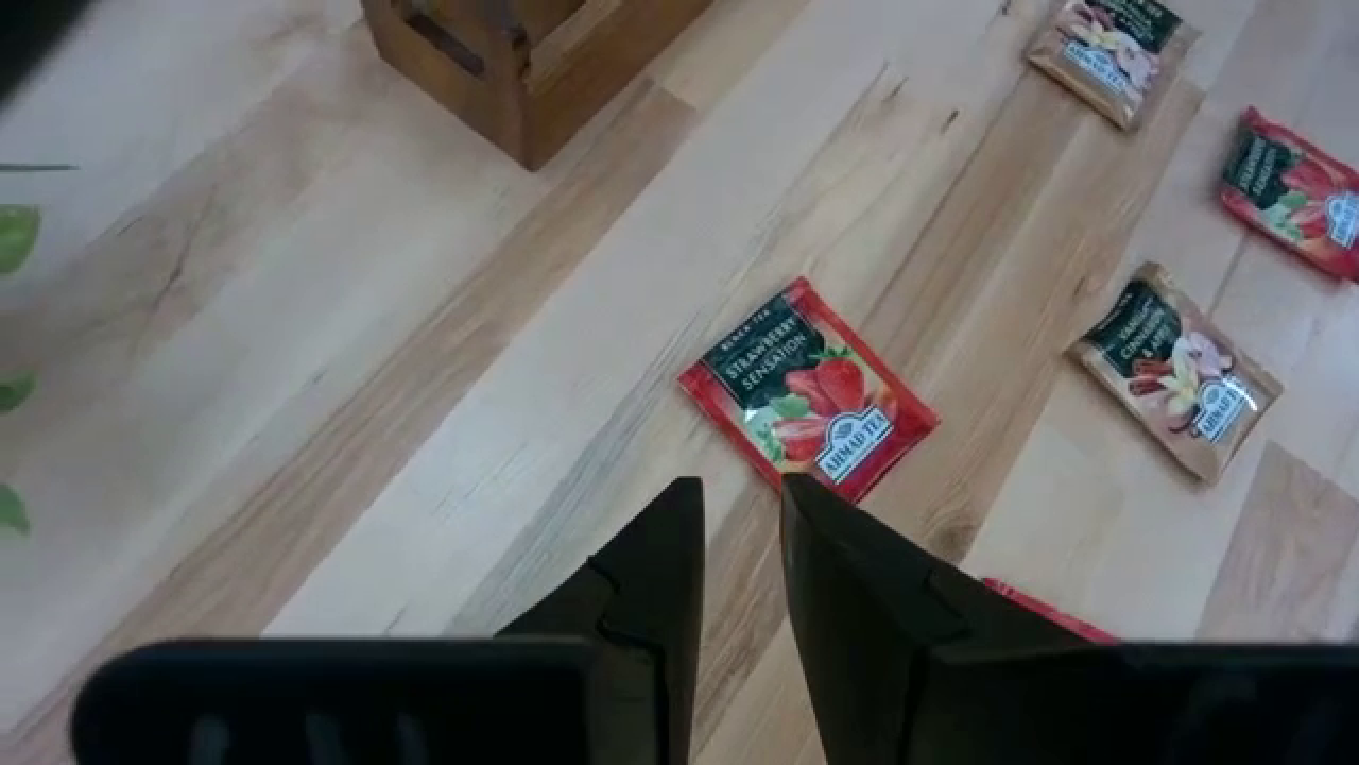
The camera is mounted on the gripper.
> Set the gripper width for the red sachet near [790, 383]: how wide is it? Answer in a sentence.
The real-world width of the red sachet near [790, 383] is close to 0.074 m.
